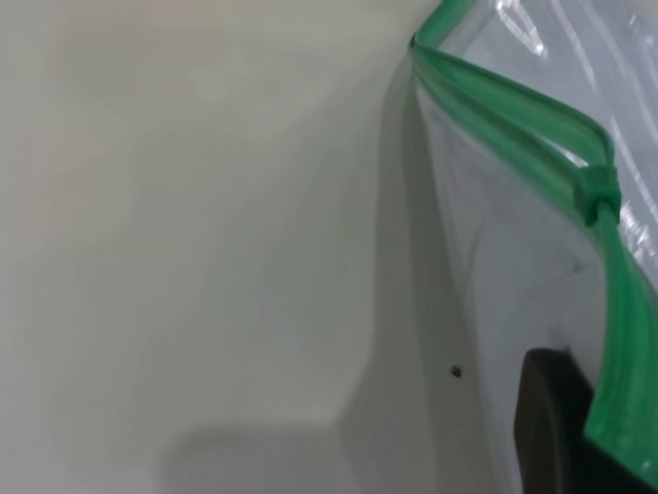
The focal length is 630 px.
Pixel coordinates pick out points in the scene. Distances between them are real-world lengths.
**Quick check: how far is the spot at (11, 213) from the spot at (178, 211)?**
around 6.3 centimetres

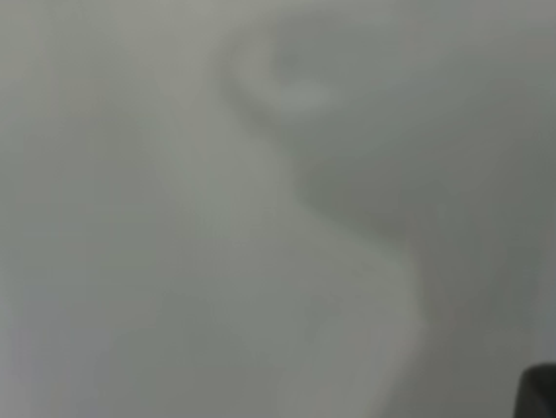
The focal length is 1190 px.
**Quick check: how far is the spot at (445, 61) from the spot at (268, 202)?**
around 8.1 centimetres

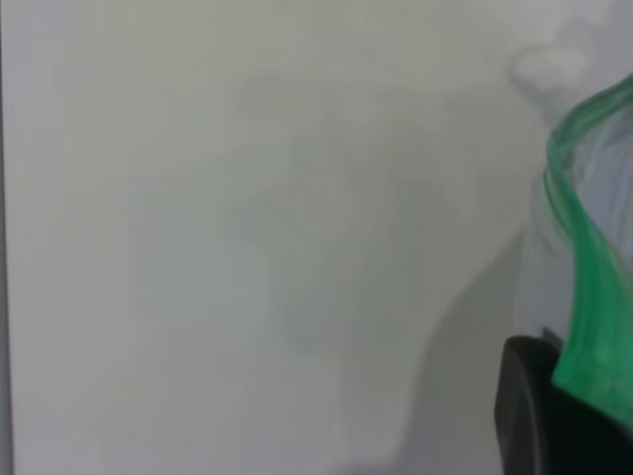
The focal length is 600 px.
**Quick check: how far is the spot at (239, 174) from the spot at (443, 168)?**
around 13.5 centimetres

